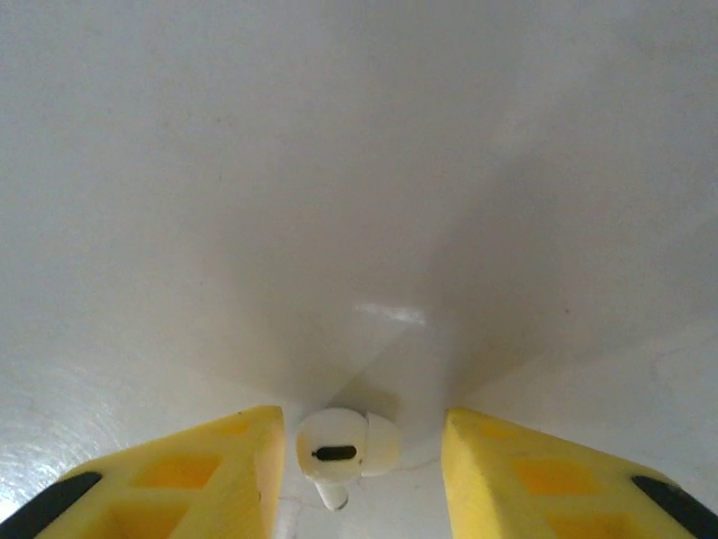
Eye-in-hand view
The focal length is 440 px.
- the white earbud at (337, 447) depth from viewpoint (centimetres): 8.8
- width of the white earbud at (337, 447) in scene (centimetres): 1.9
